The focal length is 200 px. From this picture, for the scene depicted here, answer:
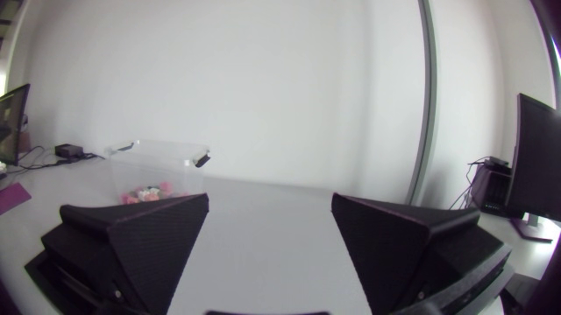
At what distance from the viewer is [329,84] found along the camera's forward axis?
2.492ft

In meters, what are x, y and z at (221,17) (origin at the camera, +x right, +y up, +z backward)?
(-0.221, 0.565, -0.709)

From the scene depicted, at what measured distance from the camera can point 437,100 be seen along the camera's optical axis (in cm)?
50.8

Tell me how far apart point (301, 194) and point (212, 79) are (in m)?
0.581

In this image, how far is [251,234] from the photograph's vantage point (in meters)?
0.457

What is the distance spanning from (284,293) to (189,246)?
29.3cm

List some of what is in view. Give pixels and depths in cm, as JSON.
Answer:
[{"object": "container", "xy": [166, 161], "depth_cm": 39.8}]

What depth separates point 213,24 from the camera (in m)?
0.715

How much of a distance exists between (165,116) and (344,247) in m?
0.841

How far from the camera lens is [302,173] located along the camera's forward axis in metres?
0.827

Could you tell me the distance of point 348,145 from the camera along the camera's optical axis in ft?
2.636

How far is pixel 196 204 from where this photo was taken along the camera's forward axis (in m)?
0.087

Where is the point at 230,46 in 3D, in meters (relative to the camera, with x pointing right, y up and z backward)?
(-0.171, 0.415, -0.735)

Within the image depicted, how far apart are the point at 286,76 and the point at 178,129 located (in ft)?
1.671

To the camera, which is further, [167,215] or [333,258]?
[333,258]

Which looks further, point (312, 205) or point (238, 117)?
point (238, 117)

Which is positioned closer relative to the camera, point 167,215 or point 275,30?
point 167,215

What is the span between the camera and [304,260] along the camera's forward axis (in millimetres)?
372
